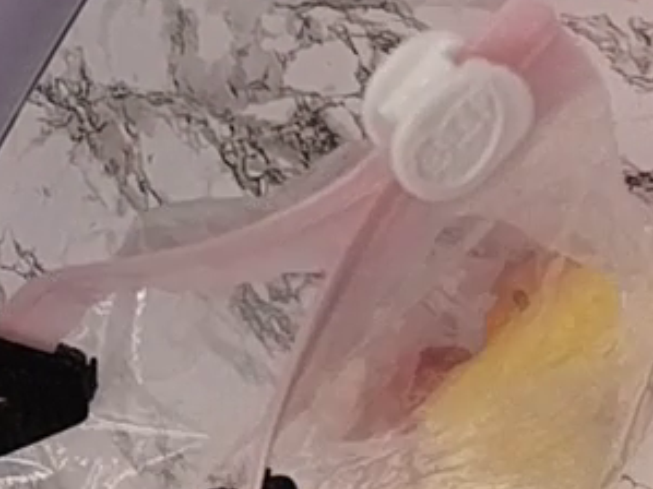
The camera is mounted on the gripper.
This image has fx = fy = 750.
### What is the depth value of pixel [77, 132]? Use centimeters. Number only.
57.5

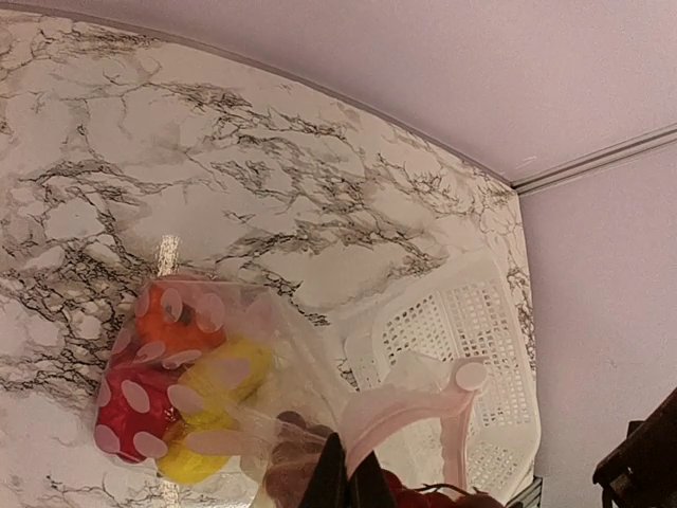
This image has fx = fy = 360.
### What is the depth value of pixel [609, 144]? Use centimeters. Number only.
61.4

